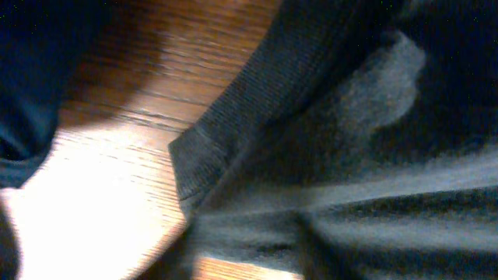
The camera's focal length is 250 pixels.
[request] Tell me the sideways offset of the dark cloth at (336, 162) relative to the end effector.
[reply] right by 0.032 meters
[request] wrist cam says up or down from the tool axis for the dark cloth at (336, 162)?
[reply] up
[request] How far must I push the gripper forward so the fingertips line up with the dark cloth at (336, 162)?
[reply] 0.007 meters
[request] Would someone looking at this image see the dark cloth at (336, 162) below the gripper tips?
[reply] no
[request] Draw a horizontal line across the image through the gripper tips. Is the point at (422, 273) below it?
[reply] yes
